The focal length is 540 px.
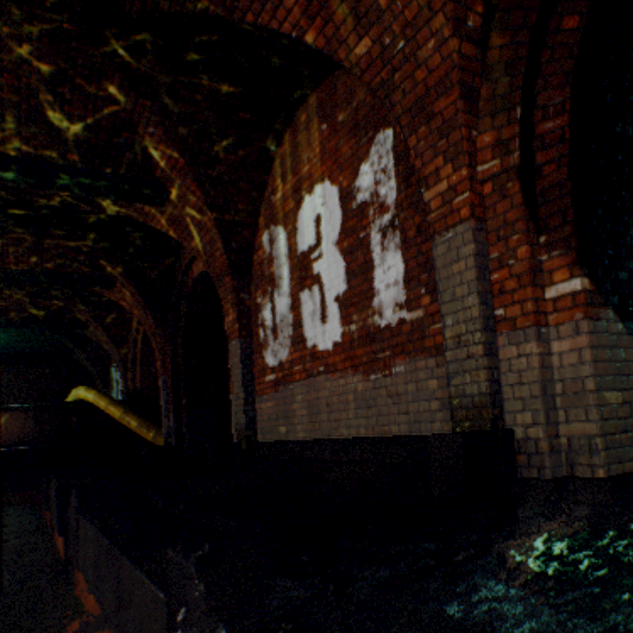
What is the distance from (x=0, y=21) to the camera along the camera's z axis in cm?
577

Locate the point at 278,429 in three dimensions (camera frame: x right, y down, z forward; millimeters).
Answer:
(-480, 1565, 7425)

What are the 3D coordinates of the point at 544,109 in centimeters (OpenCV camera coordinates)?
(156, -139, 366)

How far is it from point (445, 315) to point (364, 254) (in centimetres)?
168

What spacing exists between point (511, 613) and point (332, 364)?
410cm

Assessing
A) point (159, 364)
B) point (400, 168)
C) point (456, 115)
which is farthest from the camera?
point (159, 364)

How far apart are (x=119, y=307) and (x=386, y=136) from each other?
12.4 meters

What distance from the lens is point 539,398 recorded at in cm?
337

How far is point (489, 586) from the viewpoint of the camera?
95.0 inches

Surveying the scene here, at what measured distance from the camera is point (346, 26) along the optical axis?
4.59m

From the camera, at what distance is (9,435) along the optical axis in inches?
576

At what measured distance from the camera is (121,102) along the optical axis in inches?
271

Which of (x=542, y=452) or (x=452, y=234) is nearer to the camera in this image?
(x=542, y=452)

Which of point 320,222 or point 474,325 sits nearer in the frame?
point 474,325

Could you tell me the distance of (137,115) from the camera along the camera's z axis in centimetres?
706

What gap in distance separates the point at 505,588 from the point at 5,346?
69.6 ft

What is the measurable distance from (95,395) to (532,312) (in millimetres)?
13627

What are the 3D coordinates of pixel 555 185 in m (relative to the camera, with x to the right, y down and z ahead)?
(1.63, -0.87, 3.57)

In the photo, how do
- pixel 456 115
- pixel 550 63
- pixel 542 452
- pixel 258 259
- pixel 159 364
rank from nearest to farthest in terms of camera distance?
pixel 542 452 < pixel 550 63 < pixel 456 115 < pixel 258 259 < pixel 159 364

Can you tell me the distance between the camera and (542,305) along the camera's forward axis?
353 centimetres

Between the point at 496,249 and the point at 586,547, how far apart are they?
2073mm

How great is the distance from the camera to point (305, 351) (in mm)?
6757

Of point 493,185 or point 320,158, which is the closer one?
point 493,185
